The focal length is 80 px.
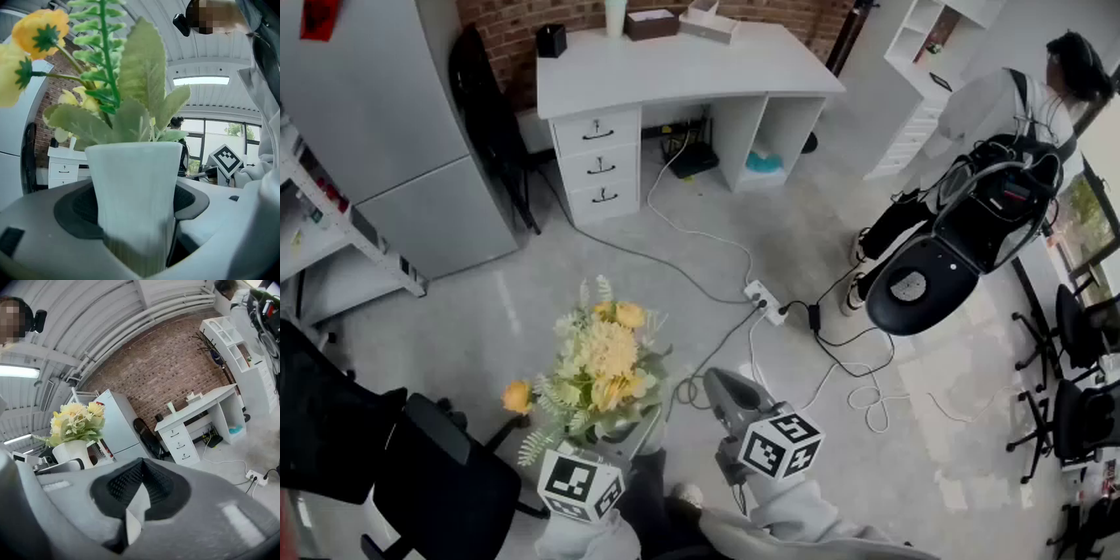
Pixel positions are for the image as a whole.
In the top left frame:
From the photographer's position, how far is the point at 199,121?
290.6 cm

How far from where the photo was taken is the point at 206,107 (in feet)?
8.22

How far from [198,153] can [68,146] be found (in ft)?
12.38

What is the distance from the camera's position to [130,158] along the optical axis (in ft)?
0.19

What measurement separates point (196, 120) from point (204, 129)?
1.563ft

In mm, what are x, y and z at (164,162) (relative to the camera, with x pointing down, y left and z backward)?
(18, -20, -64)

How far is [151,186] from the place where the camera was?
63 millimetres

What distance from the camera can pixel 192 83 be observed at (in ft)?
5.05

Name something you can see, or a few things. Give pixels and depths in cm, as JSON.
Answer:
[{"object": "white ribbed vase", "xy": [135, 196], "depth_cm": 6.1}]

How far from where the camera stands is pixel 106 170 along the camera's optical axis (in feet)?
0.20

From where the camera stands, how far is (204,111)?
2.53 metres

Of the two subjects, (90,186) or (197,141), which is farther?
(197,141)

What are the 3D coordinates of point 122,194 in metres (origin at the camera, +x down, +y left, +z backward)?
(0.045, 0.014, -0.061)

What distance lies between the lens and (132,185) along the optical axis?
6.0 cm

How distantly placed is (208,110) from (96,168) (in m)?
3.65

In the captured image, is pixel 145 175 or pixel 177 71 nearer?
pixel 145 175

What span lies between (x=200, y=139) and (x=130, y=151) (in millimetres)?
3578

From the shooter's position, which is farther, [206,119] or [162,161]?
[206,119]
